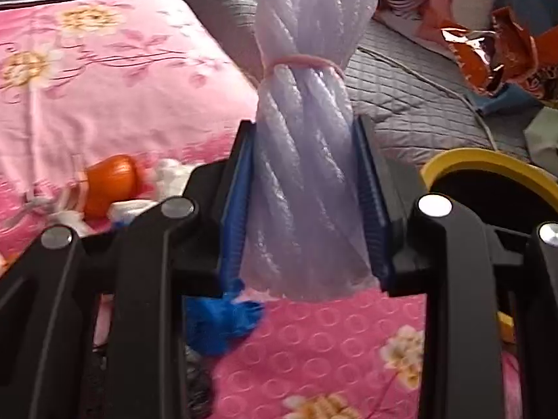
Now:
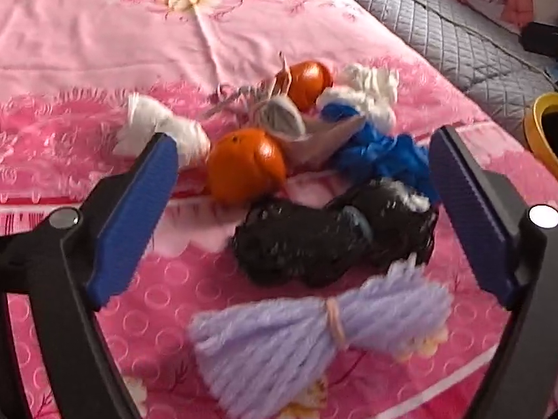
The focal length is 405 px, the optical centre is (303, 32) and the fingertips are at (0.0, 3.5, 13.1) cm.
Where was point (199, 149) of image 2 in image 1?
out of view
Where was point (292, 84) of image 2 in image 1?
[91, 190]
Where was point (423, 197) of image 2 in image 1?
[189, 356]
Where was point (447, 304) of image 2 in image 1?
out of view
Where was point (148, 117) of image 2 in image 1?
out of view
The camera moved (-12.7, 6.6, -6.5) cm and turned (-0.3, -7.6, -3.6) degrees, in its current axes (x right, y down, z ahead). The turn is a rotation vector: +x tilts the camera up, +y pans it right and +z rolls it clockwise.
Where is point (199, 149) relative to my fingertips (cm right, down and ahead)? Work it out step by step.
In image 1: out of view, so can't triangulate
Estimated depth ~ 26.8 cm
Right of the camera ~ -7.3 cm
Down from the camera ~ 8.2 cm
Offset = (right, down, depth) - fingertips = (-7.3, 8.2, 26.8) - (0.0, 3.5, 13.1) = (-7.3, 4.7, 13.7) cm
Is that point where the fingertips would close? no
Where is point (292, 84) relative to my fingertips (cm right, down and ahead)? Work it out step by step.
In image 1: (91, 190)
Lens distortion: too large to triangulate
Estimated depth ~ 35.3 cm
Right of the camera = (x - centre x) * depth / focal length = (292 - 303) * 35.3 / 405 = -1.0 cm
Down from the camera = (y - centre y) * depth / focal length = (84 - 32) * 35.3 / 405 = 4.5 cm
Offset = (right, down, depth) - fingertips = (-1.0, 4.5, 35.3) - (0.0, 3.5, 13.1) = (-1.0, 1.0, 22.2) cm
Is that point where the fingertips would close? no
